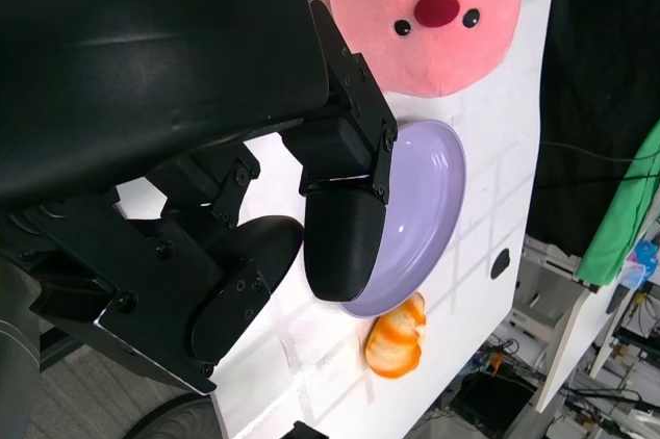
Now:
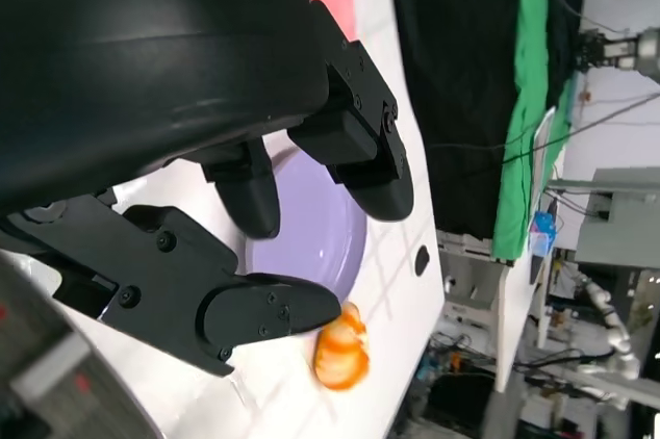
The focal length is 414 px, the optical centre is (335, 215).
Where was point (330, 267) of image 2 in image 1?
[408, 253]
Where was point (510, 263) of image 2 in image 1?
[594, 288]
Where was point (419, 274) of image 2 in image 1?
[494, 276]
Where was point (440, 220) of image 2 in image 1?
[531, 224]
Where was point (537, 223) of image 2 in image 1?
[637, 252]
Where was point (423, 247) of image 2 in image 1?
[506, 250]
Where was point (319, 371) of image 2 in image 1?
[368, 354]
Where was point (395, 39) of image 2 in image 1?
[547, 14]
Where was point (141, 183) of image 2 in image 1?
hidden
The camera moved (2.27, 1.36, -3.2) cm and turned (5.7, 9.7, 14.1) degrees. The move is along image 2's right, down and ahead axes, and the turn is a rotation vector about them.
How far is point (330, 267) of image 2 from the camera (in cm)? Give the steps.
Same point in image 1: (408, 253)
Lens distortion: small
Without the rotation = (408, 253) rotated by (-5.7, -9.7, -14.1) degrees = (350, 283)
Parallax in x = 350 - 330 = 20 px
Pixels from centre = 350 - 335 = 15 px
Depth = (focal length · move right - pixels from centre · move ahead) / parallax = (414 · 2.27 - 15 · (-3.2)) / 20 = (939.78 - (-48)) / 20 = 987.78 / 20 = 49.4 cm
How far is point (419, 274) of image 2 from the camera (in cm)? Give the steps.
Same point in image 1: (494, 276)
Lens distortion: small
Without the rotation = (494, 276) rotated by (-5.7, -9.7, -14.1) degrees = (435, 283)
Parallax in x = 435 - 419 = 16 px
Pixels from centre = 435 - 335 = 100 px
Depth = (focal length · move right - pixels from centre · move ahead) / parallax = (414 · 2.27 - 100 · (-3.2)) / 16 = (939.78 - (-320)) / 16 = 1259.78 / 16 = 78.7 cm
